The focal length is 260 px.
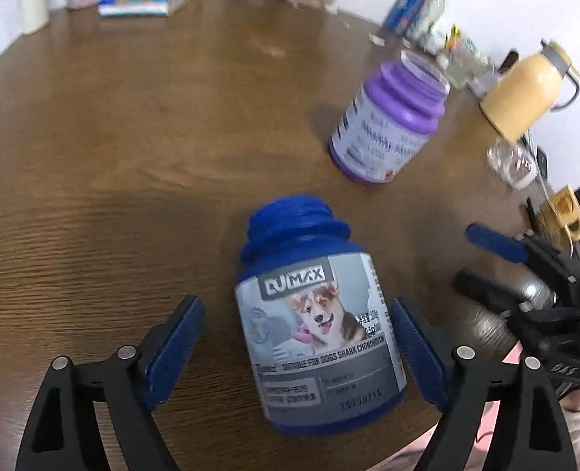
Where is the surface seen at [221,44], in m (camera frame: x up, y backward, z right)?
(0.225, -0.246, -0.083)

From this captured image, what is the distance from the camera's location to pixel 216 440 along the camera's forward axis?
0.101 meters

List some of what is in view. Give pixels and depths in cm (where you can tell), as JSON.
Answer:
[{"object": "blue bottle", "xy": [318, 339], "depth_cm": 8.4}, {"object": "yellow flask", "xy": [524, 91]}]

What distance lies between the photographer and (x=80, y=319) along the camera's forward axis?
10.4 centimetres

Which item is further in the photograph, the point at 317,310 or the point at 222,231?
the point at 222,231

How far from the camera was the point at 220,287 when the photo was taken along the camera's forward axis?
5.44 inches

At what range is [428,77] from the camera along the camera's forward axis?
0.135m

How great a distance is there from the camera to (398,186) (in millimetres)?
218

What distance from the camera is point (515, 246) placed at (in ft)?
0.487

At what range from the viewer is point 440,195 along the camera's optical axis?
0.777ft

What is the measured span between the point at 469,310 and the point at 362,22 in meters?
0.666

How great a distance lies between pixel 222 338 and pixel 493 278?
26.2 centimetres

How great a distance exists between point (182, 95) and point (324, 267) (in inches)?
7.69

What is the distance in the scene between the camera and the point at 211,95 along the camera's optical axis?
0.200 m

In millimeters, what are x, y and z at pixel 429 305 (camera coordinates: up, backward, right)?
(-53, -174, 104)

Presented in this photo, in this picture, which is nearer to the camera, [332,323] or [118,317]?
[332,323]

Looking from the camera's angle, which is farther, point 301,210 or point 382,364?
point 301,210

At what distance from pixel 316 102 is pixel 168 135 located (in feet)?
0.482
